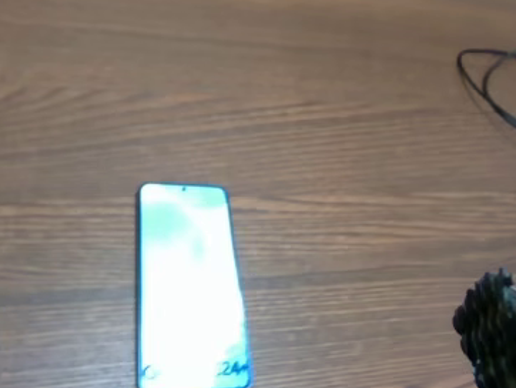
Input: Where is the phone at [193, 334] relative to my fingertips, in my own frame? (in centimetres)
Output: 1.3 cm to the left, 18.6 cm down and 15.6 cm forward to get there.
